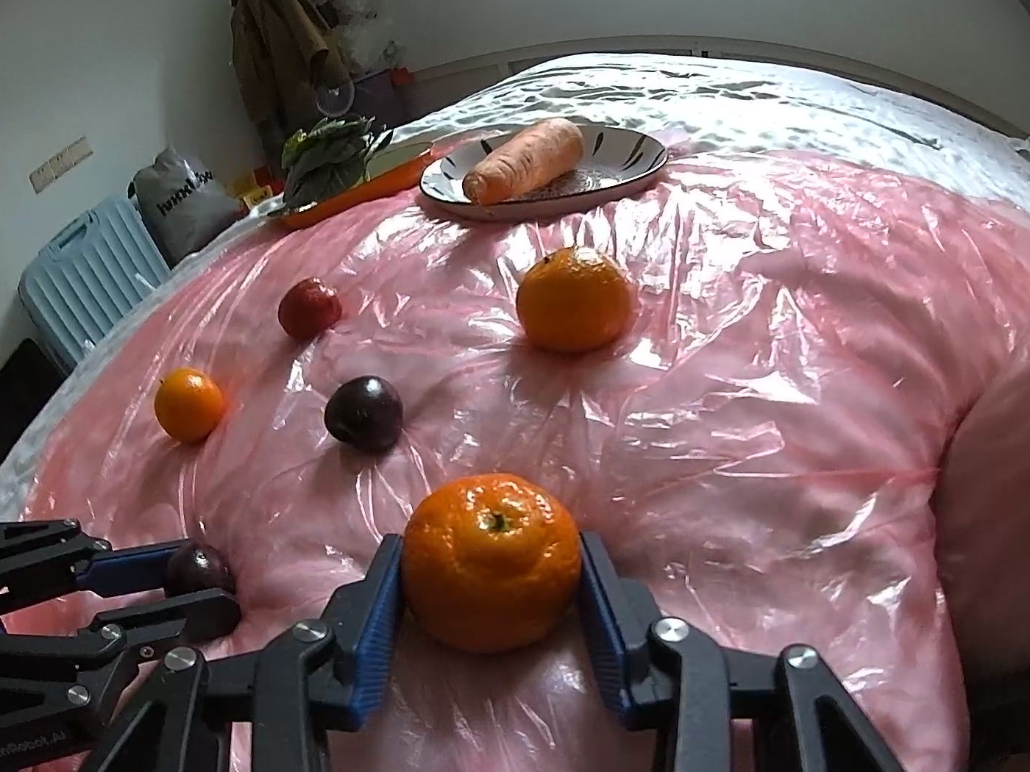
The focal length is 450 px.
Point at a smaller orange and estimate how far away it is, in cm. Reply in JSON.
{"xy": [190, 403], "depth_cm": 18.7}
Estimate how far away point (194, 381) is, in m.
0.190
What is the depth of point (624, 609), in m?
0.081
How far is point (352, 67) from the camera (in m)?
1.402
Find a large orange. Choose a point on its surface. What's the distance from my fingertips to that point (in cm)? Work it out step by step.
Where the fingertips would meet: at (493, 551), depth ≈ 12.9 cm
Large orange: at (492, 549), depth ≈ 9.1 cm
Ahead = object depth - fingertip depth = 9.1 - 12.9 = -3.8 cm
Right of the fingertips ≈ 0.0 cm
Down from the fingertips ≈ -1.1 cm
Distance = √(ahead² + right² + down²) = √((-3.8)² + 0.0² + (-1.1)²) = 4.0 cm
